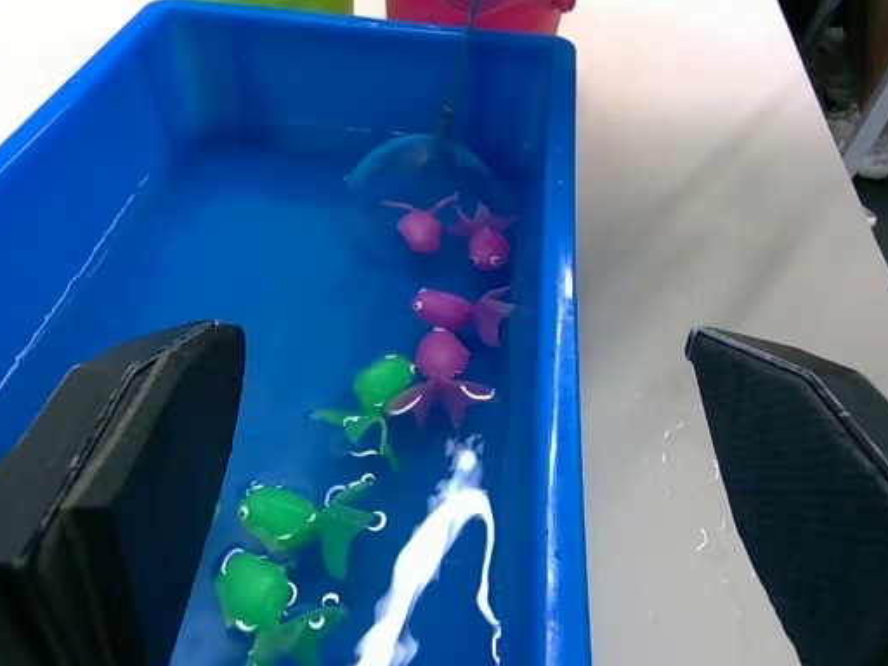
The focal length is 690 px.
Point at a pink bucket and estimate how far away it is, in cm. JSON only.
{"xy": [437, 0], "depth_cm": 31.8}
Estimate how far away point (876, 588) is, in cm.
6.1
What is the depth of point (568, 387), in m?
0.173
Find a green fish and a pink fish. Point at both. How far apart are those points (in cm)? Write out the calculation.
Green fish: pixel (391, 375), depth: about 22.2 cm
Pink fish: pixel (448, 313), depth: about 24.6 cm
Gap in the image plane: about 2.7 cm
Depth gap = 24.6 - 22.2 = 2.4 cm
Straight-line distance = sqrt(gap in the image plane^2 + depth gap^2) = sqrt(2.7^2 + 2.4^2) = 3.6 cm
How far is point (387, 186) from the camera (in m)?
0.310
